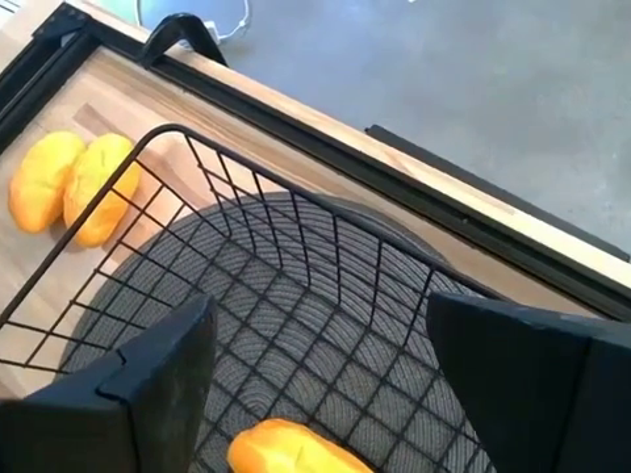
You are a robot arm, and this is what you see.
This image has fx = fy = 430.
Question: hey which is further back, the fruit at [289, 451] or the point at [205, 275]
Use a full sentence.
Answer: Of the fruit at [289, 451] and the point at [205, 275], the camera is farther from the point at [205, 275].

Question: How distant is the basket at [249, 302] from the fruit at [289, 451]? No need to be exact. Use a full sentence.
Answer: The direct distance between the fruit at [289, 451] and the basket at [249, 302] works out to 0.13 metres.

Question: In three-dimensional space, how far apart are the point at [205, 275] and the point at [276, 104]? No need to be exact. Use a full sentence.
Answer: Measured point to point, the point at [205, 275] and the point at [276, 104] are 0.18 metres apart.

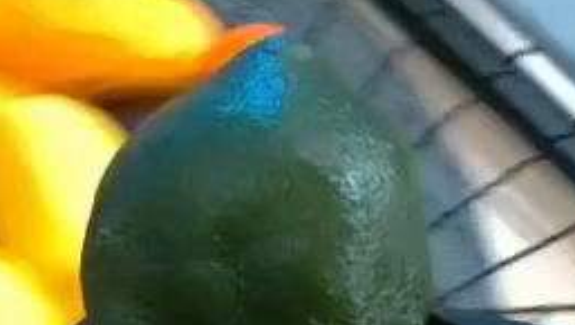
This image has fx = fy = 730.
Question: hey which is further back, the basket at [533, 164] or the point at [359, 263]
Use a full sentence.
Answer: Of the basket at [533, 164] and the point at [359, 263], the camera is farther from the basket at [533, 164].

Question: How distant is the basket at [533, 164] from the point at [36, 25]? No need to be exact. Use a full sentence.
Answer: The direct distance between the point at [36, 25] and the basket at [533, 164] works out to 0.24 metres.

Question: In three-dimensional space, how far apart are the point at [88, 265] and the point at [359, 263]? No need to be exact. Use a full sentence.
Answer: Measured point to point, the point at [88, 265] and the point at [359, 263] are 0.03 metres apart.

